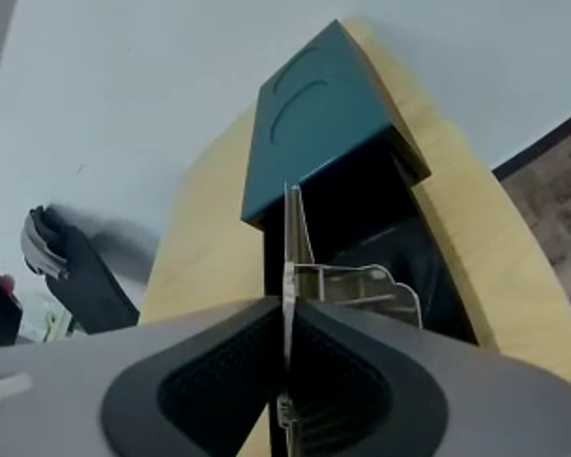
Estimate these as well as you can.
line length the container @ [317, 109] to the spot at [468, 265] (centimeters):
18
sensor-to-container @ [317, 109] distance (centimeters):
24
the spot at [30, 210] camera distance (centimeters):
95
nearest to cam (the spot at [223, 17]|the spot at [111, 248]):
spot at [223, 17]
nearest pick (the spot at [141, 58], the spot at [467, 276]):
spot at [467, 276]
